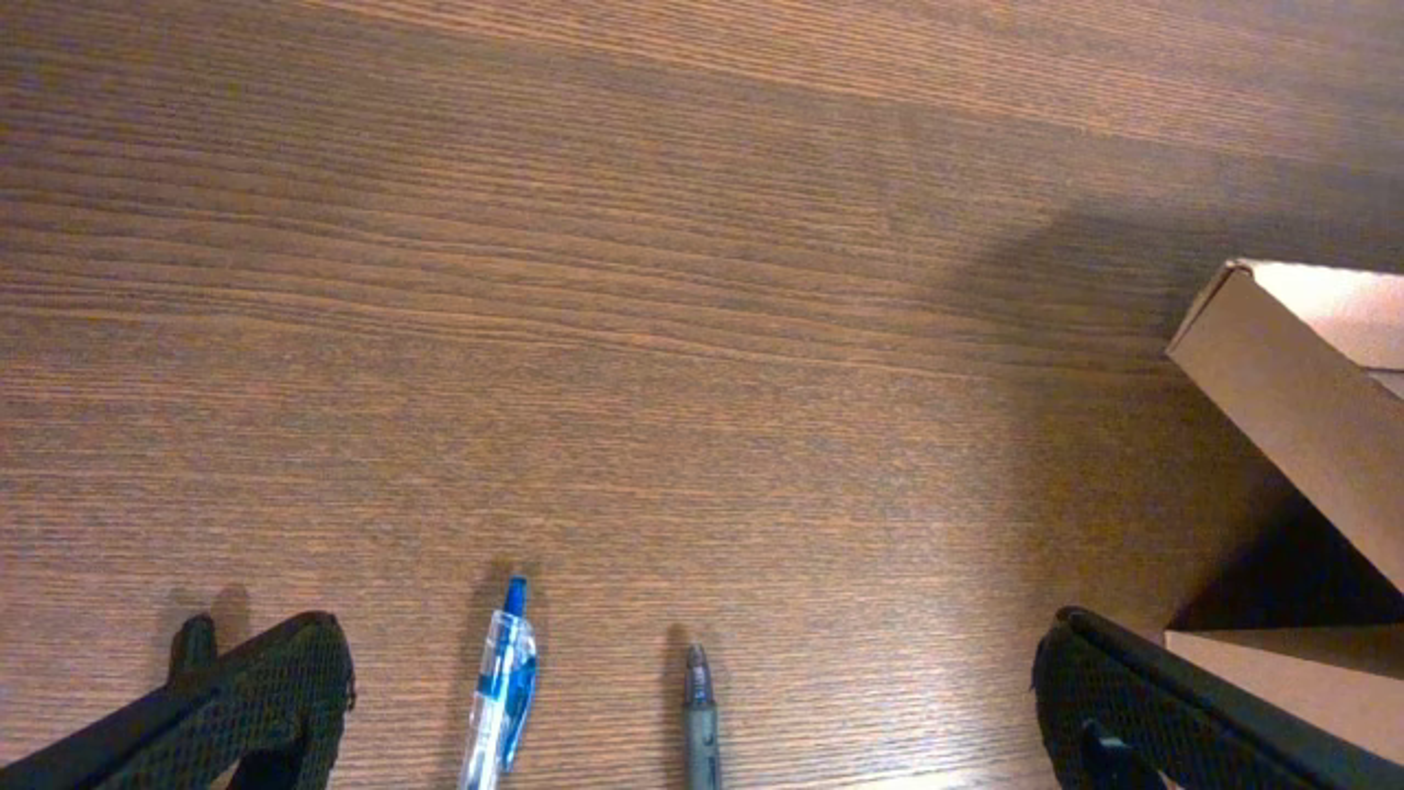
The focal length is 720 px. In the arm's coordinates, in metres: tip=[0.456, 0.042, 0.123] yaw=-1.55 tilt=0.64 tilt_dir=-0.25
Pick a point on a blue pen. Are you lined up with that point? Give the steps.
Blue pen: pixel (505, 692)
Going straight down, the gripper lands at: (617, 567)
Offset right in the picture ≈ -0.032 m
Offset up in the picture ≈ -0.034 m
Picture right, in the arm's axes = (cos(yaw), sin(yaw)) = (cos(-1.55), sin(-1.55)) = (0.021, -1.000)
Picture up, in the arm's axes = (-sin(yaw), cos(yaw)) = (1.000, 0.021)
Move = offset right × picture right + offset up × picture up = -0.032 × (0.021, -1.000) + (-0.034) × (1.000, 0.021) = (-0.035, 0.031) m
New position = tip + move = (0.456, 0.042) + (-0.035, 0.031) = (0.421, 0.073) m
Length of the move = √((-0.035)² + 0.031²) = 0.047 m
Lined up (within 0.02 m)? 0.047 ≥ 0.02, so no
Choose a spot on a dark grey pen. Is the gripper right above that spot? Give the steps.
Dark grey pen: pixel (698, 705)
Going straight down, the gripper lands at: (617, 567)
Offset right in the picture ≈ 0.025 m
Offset up in the picture ≈ -0.042 m
Picture right, in the arm's axes = (cos(yaw), sin(yaw)) = (cos(-1.55), sin(-1.55)) = (0.021, -1.000)
Picture up, in the arm's axes = (-sin(yaw), cos(yaw)) = (1.000, 0.021)
Move = offset right × picture right + offset up × picture up = 0.025 × (0.021, -1.000) + (-0.042) × (1.000, 0.021) = (-0.041, -0.026) m
New position = tip + move = (0.456, 0.042) + (-0.041, -0.026) = (0.415, 0.016) m
Length of the move = √((-0.041)² + (-0.026)²) = 0.049 m
Lined up (within 0.02 m)? 0.049 ≥ 0.02, so no
